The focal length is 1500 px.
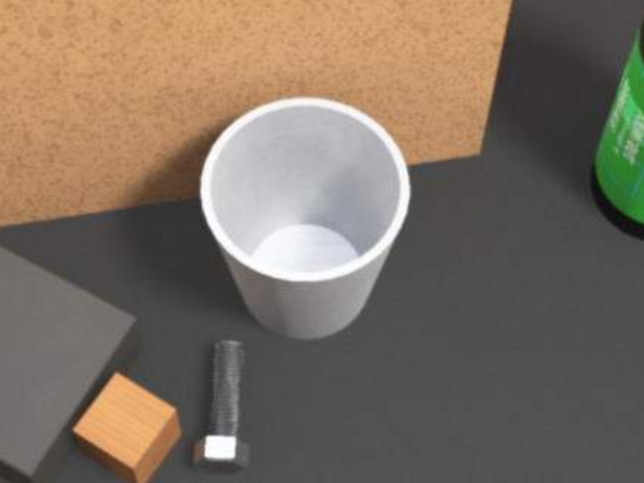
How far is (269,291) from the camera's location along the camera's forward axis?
571mm

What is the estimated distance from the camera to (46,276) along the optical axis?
0.604m

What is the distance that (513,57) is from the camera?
27.21 inches

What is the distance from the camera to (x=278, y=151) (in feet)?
1.975

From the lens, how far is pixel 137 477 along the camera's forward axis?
1.917 feet

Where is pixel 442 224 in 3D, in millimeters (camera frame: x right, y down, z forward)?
(52, -7, 652)

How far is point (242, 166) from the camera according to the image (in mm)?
594

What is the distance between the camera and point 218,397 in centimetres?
60.1

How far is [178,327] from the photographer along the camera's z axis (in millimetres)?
629

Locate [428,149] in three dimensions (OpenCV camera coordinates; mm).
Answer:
(47, -40, 656)

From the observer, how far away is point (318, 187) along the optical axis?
62.4 cm

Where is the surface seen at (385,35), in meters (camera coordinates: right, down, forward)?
(0.024, -0.078, 0.570)
